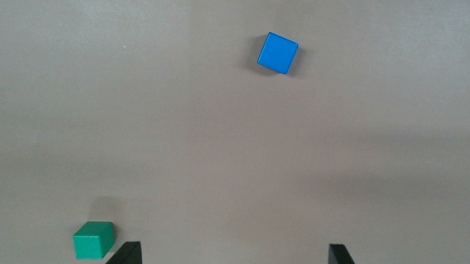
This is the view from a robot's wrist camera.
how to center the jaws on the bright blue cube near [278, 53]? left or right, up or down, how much Right: 4.3 centimeters, up: 14.8 centimeters
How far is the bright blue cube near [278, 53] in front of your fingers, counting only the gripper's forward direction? 34.1 centimeters
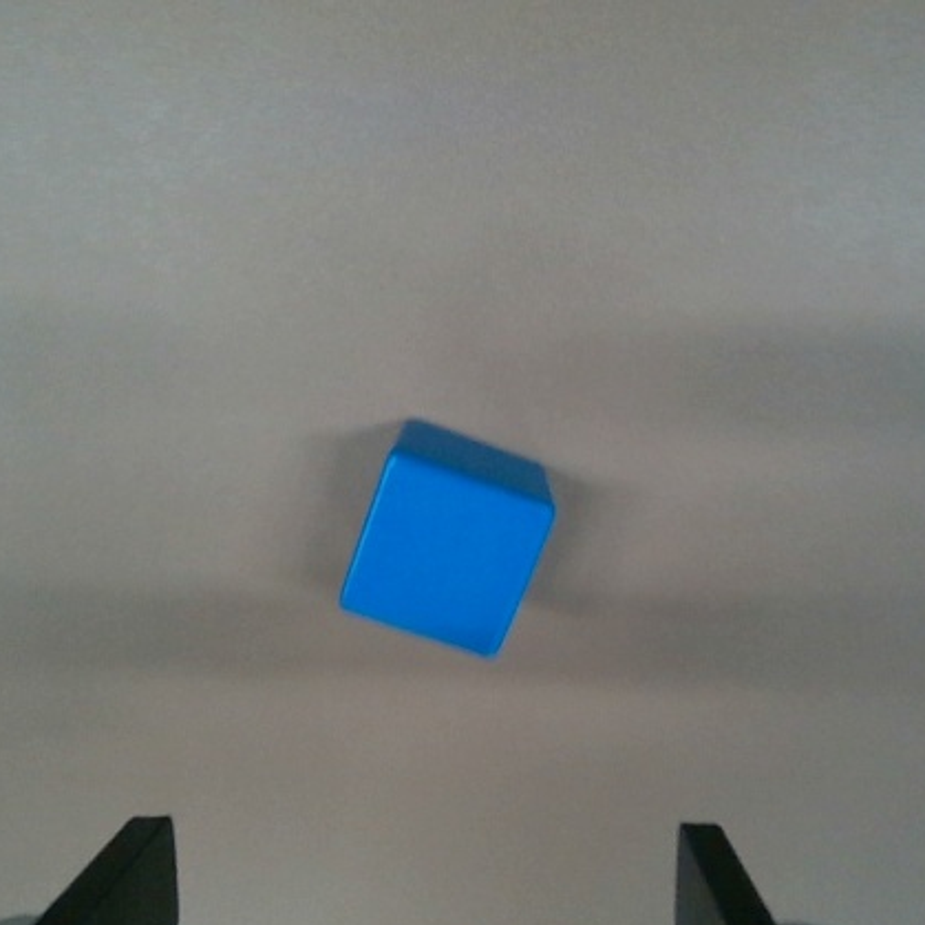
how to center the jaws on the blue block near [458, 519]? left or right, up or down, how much Right: 0.2 centimeters, up: 5.4 centimeters
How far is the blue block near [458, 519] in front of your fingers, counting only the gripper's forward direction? 8.3 centimeters
